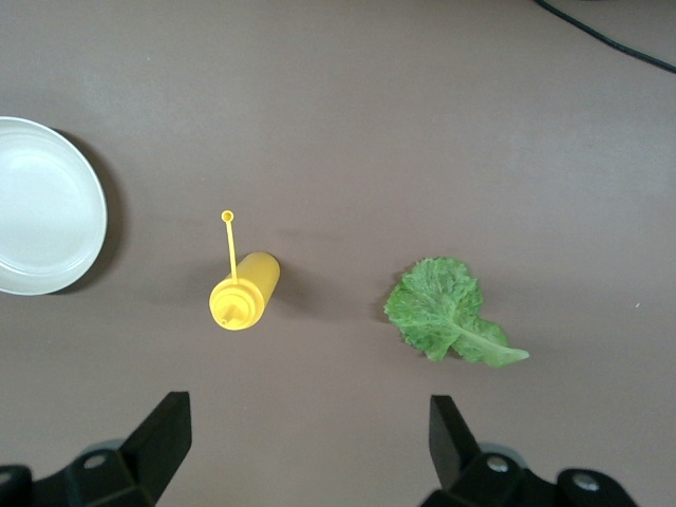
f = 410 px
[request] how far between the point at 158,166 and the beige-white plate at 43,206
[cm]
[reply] about 14.6 cm
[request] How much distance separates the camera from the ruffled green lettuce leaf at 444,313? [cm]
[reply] about 47.9 cm
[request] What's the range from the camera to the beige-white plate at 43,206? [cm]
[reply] about 47.5 cm
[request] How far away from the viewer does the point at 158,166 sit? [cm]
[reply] about 47.0 cm
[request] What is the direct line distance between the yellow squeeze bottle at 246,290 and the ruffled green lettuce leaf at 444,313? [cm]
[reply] about 24.3 cm
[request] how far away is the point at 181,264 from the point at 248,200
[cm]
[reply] about 11.5 cm
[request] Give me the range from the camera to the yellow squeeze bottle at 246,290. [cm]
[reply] about 34.8 cm
